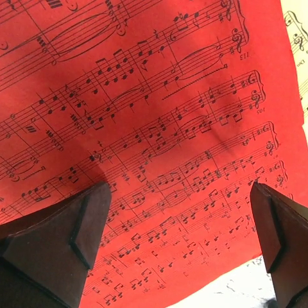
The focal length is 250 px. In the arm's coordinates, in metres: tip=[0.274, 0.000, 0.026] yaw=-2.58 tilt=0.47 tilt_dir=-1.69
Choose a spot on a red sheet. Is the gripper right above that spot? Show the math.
Red sheet: at (144, 127)
Spot straight below the gripper: (173, 177)
Offset right in the picture ≈ -0.015 m
Offset up in the picture ≈ 0.037 m
Picture right, in the arm's axes = (cos(yaw), sin(yaw)) = (cos(-2.58), sin(-2.58)) = (-0.846, -0.533)
Picture up, in the arm's axes = (-sin(yaw), cos(yaw)) = (0.533, -0.846)
Move = offset right × picture right + offset up × picture up = -0.015 × (-0.846, -0.533) + 0.037 × (0.533, -0.846) = (0.032, -0.023) m
Goal = tip + move = (0.274, 0.000) + (0.032, -0.023) = (0.306, -0.023) m
Length of the move = √(0.032² + (-0.023)²) = 0.039 m
Lined up (within 0.02 m)? 0.039 ≥ 0.02, so no
